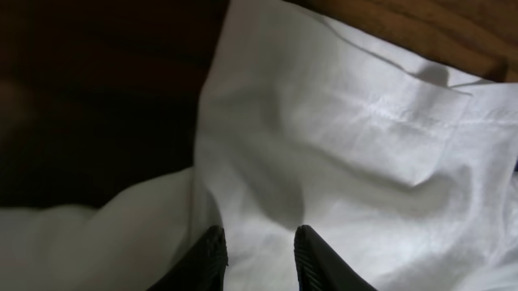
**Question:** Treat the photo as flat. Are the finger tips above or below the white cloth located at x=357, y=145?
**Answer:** below

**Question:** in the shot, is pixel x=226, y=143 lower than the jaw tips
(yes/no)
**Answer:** no

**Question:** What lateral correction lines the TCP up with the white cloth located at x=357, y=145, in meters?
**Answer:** 0.042 meters right

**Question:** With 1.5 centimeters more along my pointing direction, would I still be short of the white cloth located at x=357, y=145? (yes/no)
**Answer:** yes

